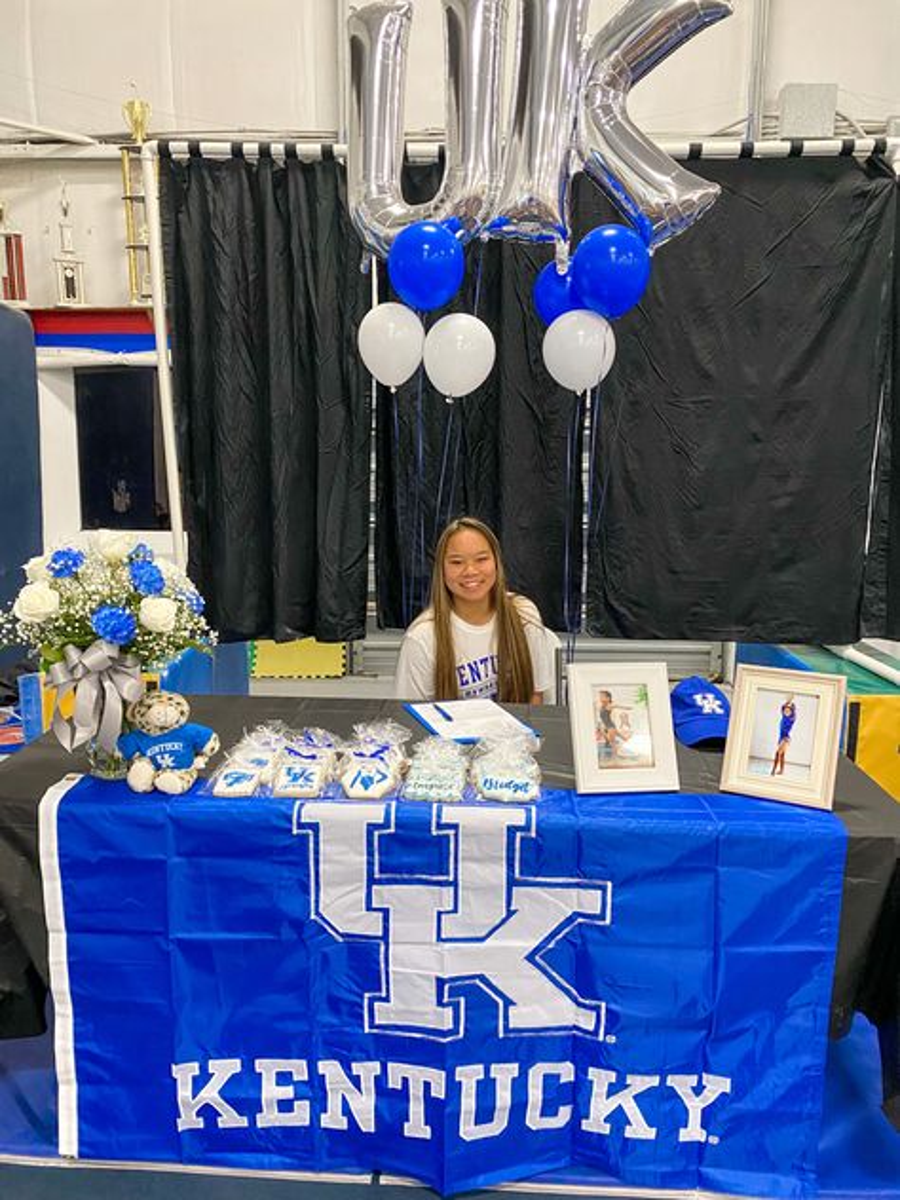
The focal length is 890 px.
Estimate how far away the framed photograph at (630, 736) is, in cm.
161.4
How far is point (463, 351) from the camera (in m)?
2.386
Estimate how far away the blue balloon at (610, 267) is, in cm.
216.4
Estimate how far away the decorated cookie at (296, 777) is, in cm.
159.3
